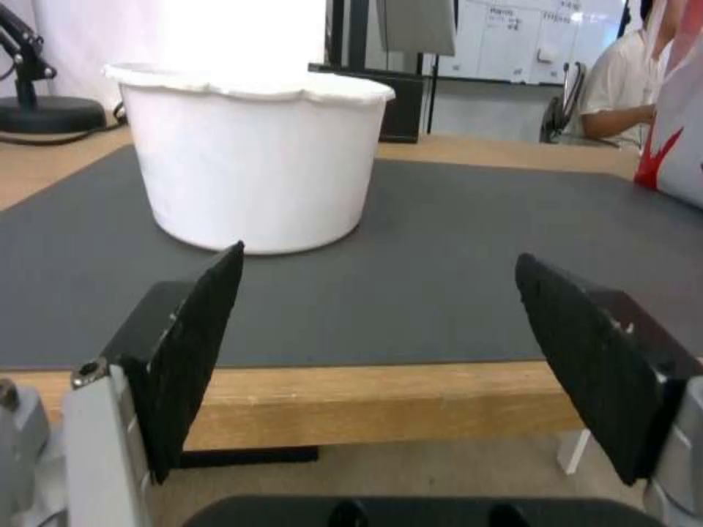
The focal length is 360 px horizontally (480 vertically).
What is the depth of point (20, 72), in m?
0.54
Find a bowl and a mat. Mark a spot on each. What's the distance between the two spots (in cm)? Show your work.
Bowl: pixel (253, 157), depth: about 24.1 cm
Mat: pixel (439, 257), depth: about 30.4 cm
Gap in the image plane: about 15.1 cm
Depth gap = 30.4 - 24.1 = 6.3 cm
Straight-line distance = sqrt(gap in the image plane^2 + depth gap^2) = sqrt(15.1^2 + 6.3^2) = 16.4 cm
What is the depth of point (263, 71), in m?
0.74
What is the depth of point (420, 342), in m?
0.21
